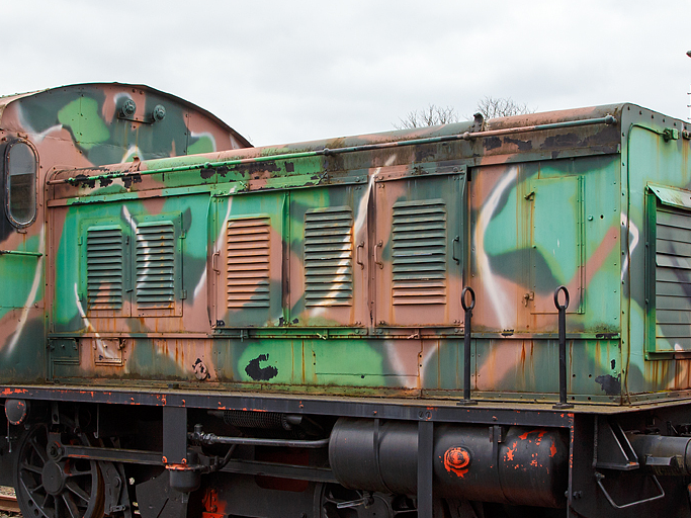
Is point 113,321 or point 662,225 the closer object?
point 662,225

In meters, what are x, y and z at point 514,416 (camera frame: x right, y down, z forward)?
(0.97, 0.91, 5.35)

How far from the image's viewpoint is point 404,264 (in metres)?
6.43

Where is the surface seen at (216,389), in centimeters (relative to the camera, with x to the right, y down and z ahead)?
(-99, 99, 719)

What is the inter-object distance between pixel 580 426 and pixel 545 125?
1927mm

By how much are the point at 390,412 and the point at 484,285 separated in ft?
3.43

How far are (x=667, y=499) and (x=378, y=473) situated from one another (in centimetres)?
180

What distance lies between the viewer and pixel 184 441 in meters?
6.86

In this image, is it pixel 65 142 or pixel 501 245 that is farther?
pixel 65 142

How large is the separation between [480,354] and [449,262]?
0.64 meters

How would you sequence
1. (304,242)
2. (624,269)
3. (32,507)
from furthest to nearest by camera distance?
(32,507)
(304,242)
(624,269)

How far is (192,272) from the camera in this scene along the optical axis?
750 cm

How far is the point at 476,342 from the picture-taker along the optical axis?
6134 mm

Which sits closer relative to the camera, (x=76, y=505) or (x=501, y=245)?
(x=501, y=245)

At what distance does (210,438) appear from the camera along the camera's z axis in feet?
22.4

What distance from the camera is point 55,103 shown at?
8416mm

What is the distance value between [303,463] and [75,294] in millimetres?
2678

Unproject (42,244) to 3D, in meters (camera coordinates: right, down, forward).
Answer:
(-2.62, -0.12, 8.29)

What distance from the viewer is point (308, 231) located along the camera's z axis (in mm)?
6896

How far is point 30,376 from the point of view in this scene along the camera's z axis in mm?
8127

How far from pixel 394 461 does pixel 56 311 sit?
12.7ft

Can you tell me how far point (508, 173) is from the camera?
6.08 metres

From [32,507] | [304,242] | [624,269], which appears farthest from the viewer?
[32,507]
